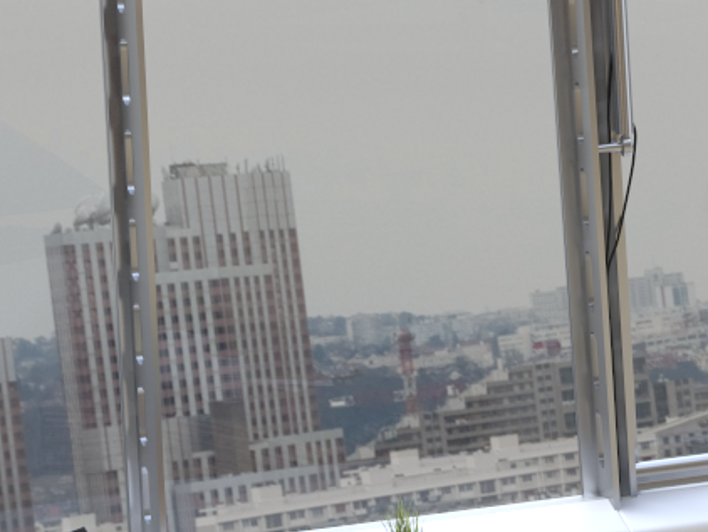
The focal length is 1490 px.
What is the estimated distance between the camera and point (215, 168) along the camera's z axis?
526 centimetres

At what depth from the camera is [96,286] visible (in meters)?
5.25

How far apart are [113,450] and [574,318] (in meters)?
1.74

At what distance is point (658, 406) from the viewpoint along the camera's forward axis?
5.52 metres

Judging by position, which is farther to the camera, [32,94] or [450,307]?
[450,307]

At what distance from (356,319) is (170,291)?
2.19 ft

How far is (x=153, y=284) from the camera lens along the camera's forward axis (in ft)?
16.5

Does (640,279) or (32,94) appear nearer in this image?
(32,94)

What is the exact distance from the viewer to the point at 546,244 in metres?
5.38

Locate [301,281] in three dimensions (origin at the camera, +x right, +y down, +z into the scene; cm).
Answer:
(-19, 6, 535)

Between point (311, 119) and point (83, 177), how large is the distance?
0.80 meters

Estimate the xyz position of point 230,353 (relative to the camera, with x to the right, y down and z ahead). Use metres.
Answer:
(-0.44, 0.32, 5.39)

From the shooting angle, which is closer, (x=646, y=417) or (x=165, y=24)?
(x=165, y=24)

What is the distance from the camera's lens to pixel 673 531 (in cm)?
505

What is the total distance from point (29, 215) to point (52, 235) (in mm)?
108

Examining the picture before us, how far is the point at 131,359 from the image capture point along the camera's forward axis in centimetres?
534

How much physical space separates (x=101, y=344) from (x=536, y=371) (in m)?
1.57

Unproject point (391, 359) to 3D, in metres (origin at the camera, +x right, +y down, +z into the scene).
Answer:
(0.14, 0.34, 5.43)

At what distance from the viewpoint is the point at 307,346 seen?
5.40 m

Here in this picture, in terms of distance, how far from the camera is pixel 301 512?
5.52 m

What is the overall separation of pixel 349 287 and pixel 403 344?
290mm
